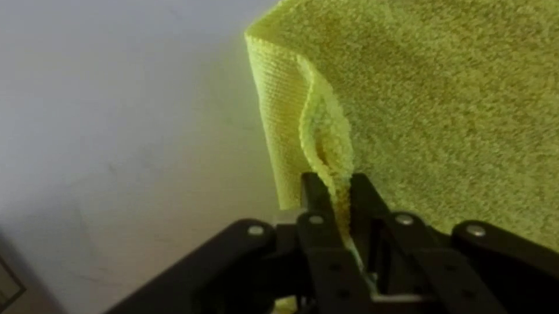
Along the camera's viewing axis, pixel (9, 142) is 22 centimeters out.
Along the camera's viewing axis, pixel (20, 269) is 25 centimeters out.
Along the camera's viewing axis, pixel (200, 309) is 9 centimeters out.
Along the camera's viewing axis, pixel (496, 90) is 17 centimeters out.
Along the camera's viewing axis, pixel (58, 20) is 19 centimeters out.
